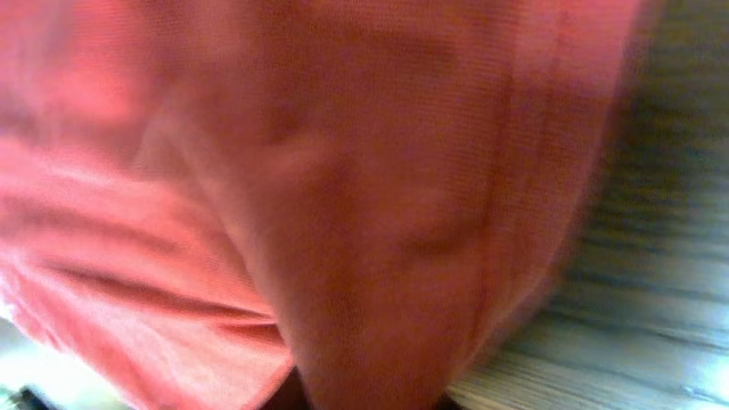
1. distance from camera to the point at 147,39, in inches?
around 4.1 in
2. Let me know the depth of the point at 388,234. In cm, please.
around 8.0 cm
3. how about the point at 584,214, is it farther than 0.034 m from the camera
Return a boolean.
true
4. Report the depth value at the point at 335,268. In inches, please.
around 3.4 in
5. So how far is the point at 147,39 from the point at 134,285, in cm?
around 10.7 cm
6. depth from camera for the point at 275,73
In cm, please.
around 8.5 cm
